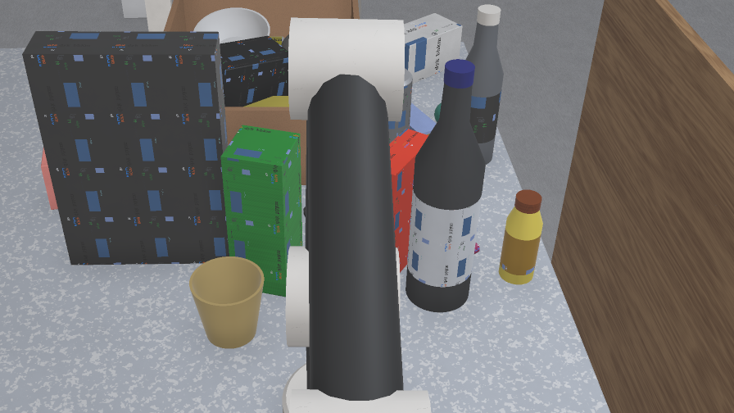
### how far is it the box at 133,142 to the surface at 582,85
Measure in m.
Around 2.128 m.

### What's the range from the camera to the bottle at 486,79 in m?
It's about 1.177 m away.

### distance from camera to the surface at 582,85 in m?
About 2.832 m from the camera.

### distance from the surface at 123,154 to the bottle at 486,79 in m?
Around 0.494 m, point to point.

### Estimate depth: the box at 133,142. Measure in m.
Looks like 0.963 m.

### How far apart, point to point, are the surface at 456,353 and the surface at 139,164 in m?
Roughly 0.414 m in a straight line.

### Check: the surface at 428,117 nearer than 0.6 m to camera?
No

